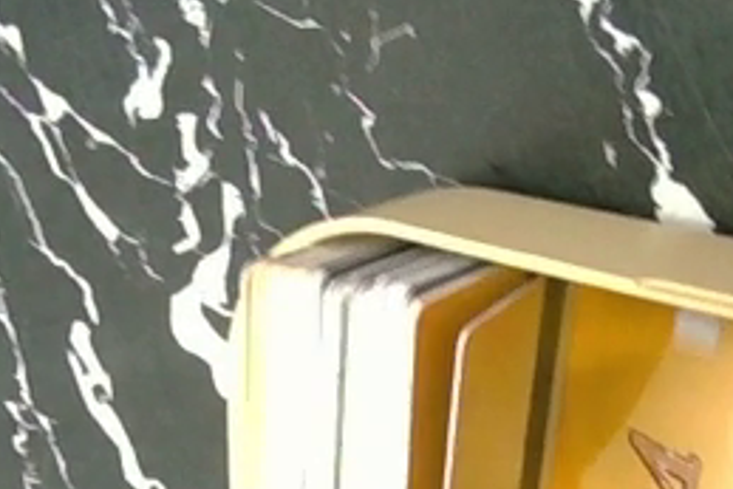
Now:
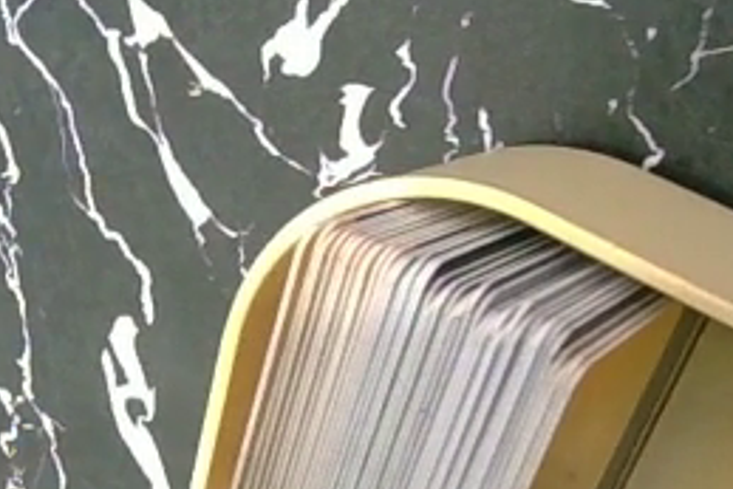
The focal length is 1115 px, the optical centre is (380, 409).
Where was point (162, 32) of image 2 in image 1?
[64, 109]
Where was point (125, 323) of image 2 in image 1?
[79, 326]
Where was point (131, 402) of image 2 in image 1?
[95, 388]
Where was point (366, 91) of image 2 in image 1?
[193, 118]
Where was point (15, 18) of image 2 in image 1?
out of view
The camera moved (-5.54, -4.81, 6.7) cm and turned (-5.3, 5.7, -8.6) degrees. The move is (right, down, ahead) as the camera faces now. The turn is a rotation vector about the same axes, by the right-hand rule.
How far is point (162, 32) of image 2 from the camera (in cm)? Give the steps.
Match in image 1: (64, 109)
Lens distortion: small
With the camera's turn undone = (64, 109) rotated by (5.3, -5.7, 8.6) degrees = (-11, -73)
Parallax in x = -11 - 162 = -173 px
Pixels from centre = -11 - 380 = -391 px
Depth = (focal length * move right - pixels from centre * move ahead) / parallax = (1115 * (-5.54) - (-391) * 6.7) / (-173) = (-6177.1 - (-2619.7)) / (-173) = -3557.4 / (-173) = 20.6 cm
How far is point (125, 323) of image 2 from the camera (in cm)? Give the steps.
Match in image 1: (79, 326)
Lens distortion: small
With the camera's turn undone = (79, 326) rotated by (5.3, -5.7, 8.6) degrees = (-24, 162)
Parallax in y = 162 - 323 = -161 px
Pixels from centre = 162 - 409 = -247 px
Depth = (focal length * move down - pixels from centre * move ahead) / parallax = (1115 * (-4.81) - (-247) * 6.7) / (-161) = (-5363.15 - (-1654.9)) / (-161) = -3708.25 / (-161) = 23.0 cm
